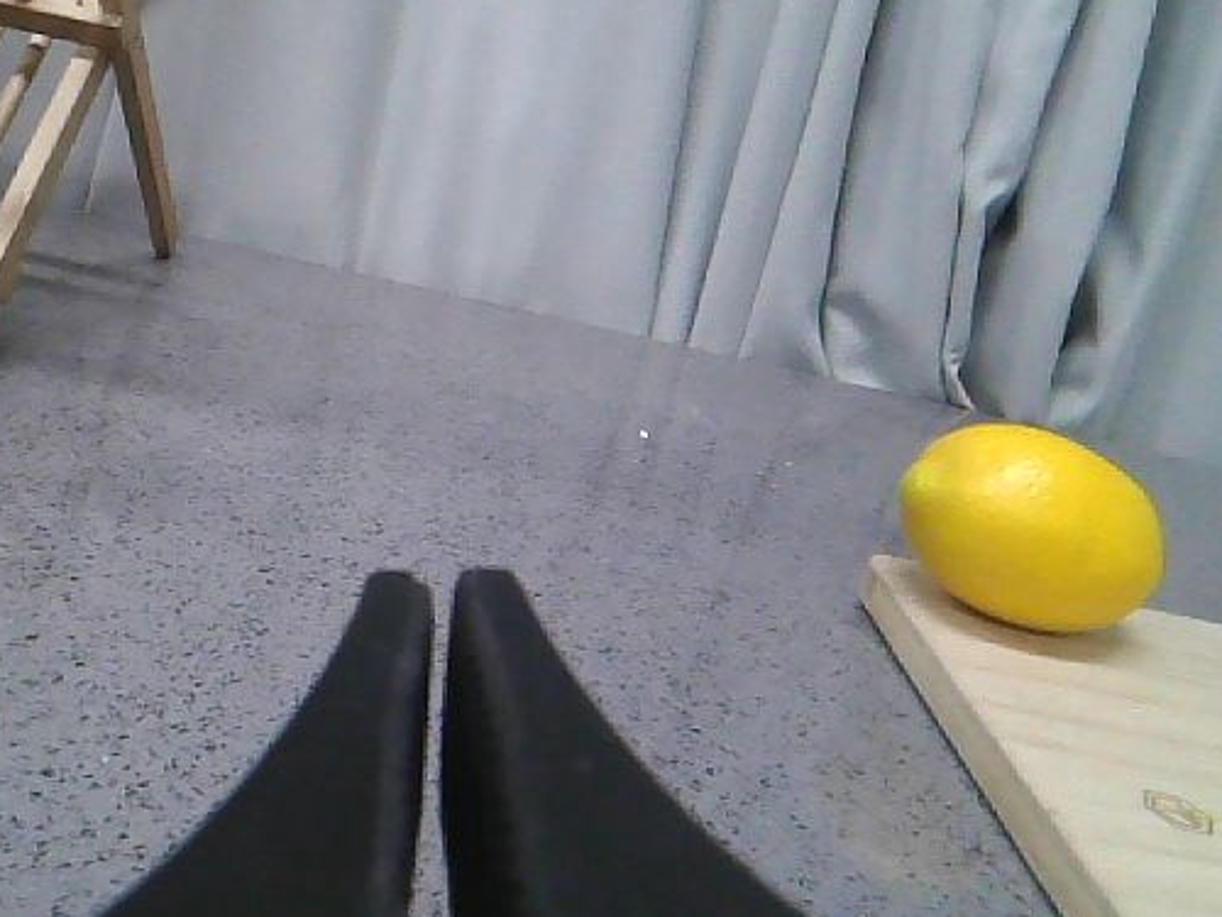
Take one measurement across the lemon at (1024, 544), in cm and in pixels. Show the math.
True size ~ 6.4 cm
Edges: (989, 617), (1076, 442)
Size in the image = sqrt((1076 - 989)**2 + (617 - 442)**2) = 195 px
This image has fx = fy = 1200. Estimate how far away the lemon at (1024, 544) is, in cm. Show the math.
Distance = focal length * true size / size in the image = 1200 * 6.4 / 195 = 39.4 cm
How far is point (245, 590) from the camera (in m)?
0.361
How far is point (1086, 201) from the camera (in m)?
0.719
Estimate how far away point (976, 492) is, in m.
0.387
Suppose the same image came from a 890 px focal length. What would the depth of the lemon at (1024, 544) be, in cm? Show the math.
Distance = focal length * true size / size in the image = 890 * 6.4 / 195 = 29.2 cm
